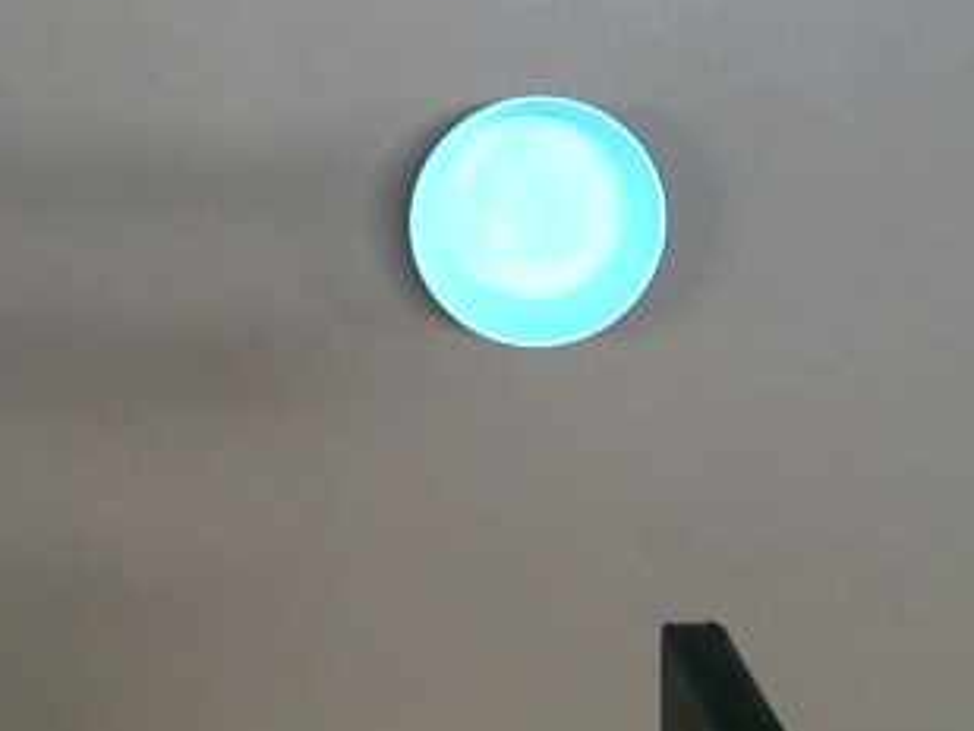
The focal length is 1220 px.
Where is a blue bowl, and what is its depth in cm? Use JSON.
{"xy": [540, 215], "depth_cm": 61.5}
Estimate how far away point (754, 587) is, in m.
0.657
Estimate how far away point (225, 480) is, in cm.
65.8
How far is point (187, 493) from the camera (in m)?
0.660
